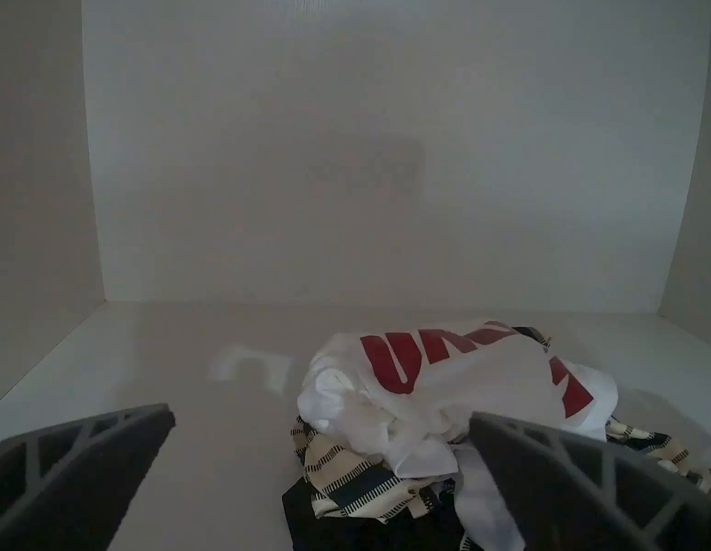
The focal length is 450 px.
How far is the point at (699, 55) from where the picture was taken?
The point at (699, 55) sits about 65.2 centimeters away.

How far is the point at (644, 262) from where the picture was taken?
The point at (644, 262) sits about 75.7 centimeters away.

How far is the point at (12, 205) from where the picture was taken?
The point at (12, 205) sits about 43.2 centimeters away.

How far is the point at (710, 42) from where the picture was taken?
The point at (710, 42) sits about 64.4 centimeters away.

How far is the point at (332, 300) from where the picture was taken?
The point at (332, 300) sits about 71.8 centimeters away.

How far is the point at (21, 75) from where the picture was taken?
The point at (21, 75) sits about 42.6 centimeters away.

